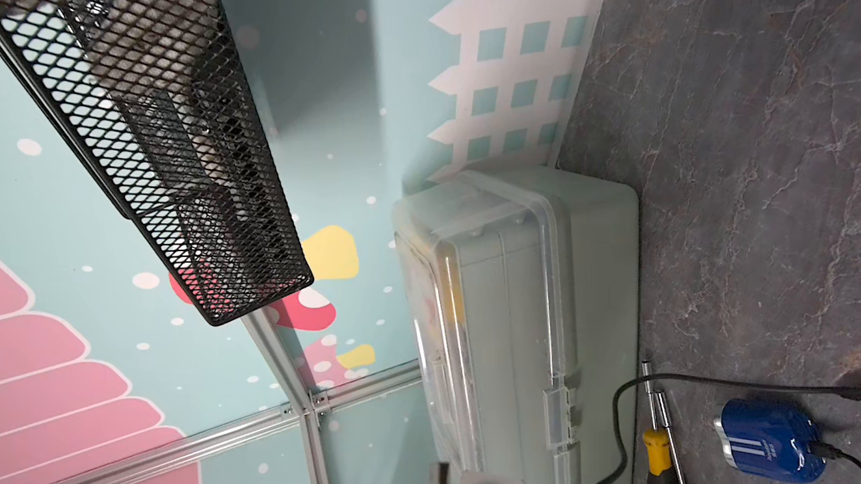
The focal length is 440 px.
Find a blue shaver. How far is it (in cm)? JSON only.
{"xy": [767, 432], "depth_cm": 33.0}
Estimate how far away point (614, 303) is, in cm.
44.8
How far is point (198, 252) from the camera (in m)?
0.291
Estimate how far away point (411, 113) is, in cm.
48.6
